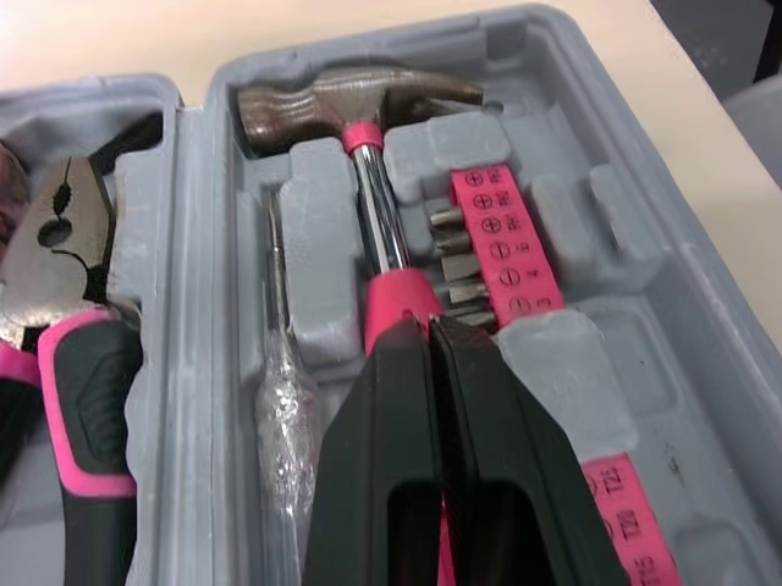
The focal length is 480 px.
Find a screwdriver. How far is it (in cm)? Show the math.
Position in the image: (286, 399)
Edge pixels: (258, 390), (317, 389)
Size in pixels = √((317 - 258)² + (390 - 389)²) = 59 px
Physical size ≈ 1.3 cm
Distance from the camera = focal length × physical size / size in pixels = 480 × 1.3 / 59 = 10.6 cm
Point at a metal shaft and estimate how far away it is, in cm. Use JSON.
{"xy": [386, 249], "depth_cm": 12.3}
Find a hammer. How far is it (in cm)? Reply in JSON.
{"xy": [351, 104], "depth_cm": 14.6}
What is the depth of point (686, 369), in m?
0.111
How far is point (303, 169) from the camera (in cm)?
13.5
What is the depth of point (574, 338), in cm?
10.1
